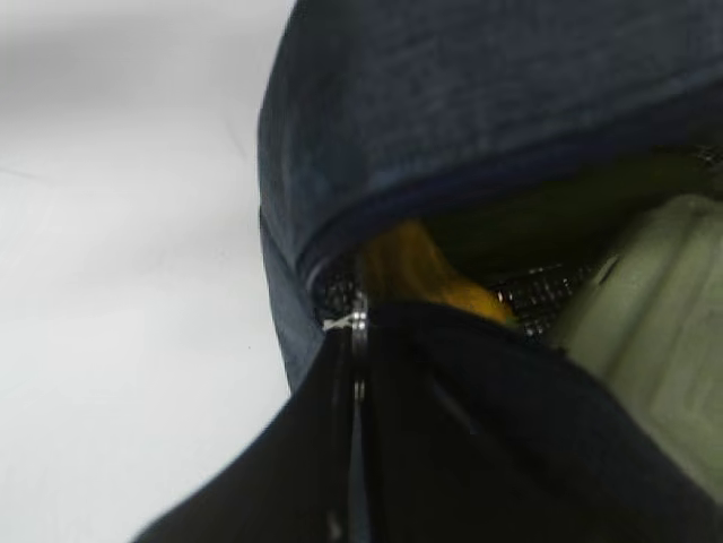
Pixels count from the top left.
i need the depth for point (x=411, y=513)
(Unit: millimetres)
60 millimetres

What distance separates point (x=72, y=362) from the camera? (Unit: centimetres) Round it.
24 centimetres

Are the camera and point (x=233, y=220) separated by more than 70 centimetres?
no

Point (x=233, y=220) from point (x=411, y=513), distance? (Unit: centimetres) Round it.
23 centimetres

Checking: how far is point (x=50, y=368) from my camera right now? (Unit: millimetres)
234 millimetres

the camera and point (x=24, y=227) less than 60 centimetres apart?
yes

